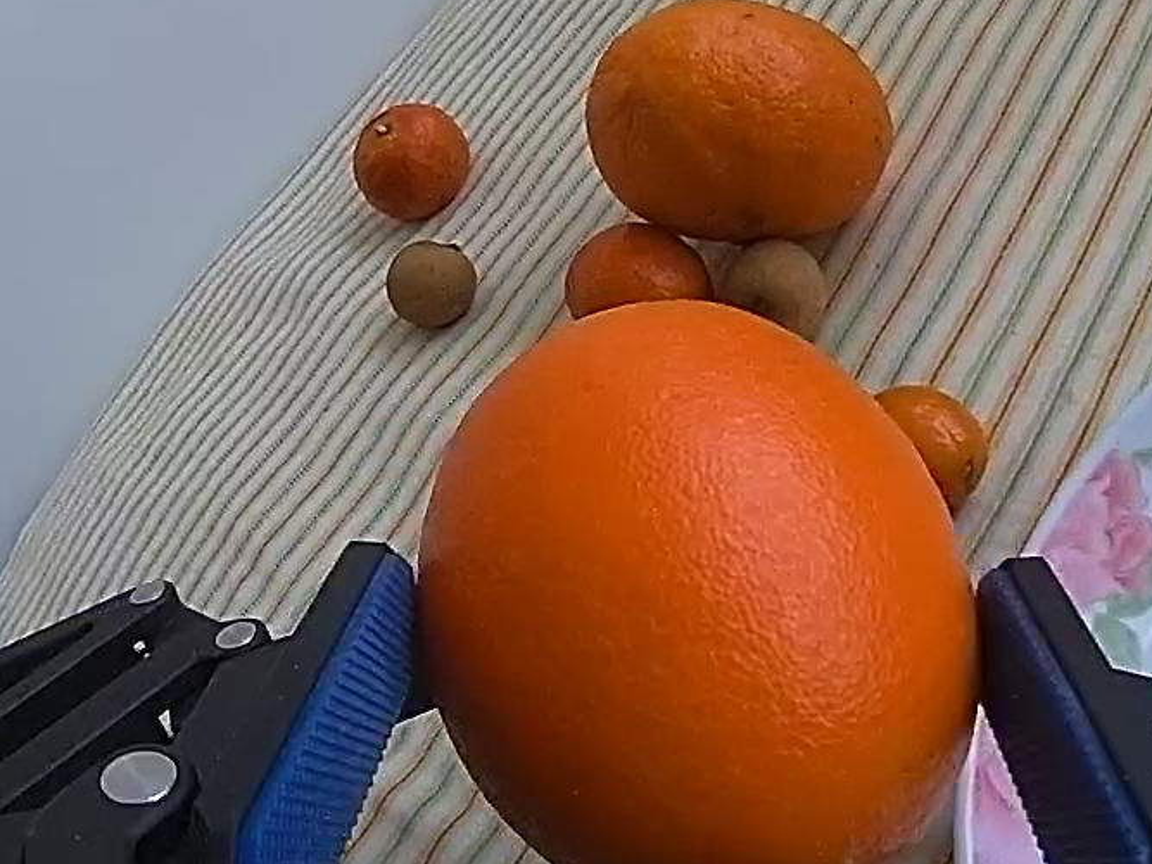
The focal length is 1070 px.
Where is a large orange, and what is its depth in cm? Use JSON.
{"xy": [691, 583], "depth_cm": 9.4}
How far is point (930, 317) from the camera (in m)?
0.238
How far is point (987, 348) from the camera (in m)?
0.227
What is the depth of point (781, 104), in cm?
22.7
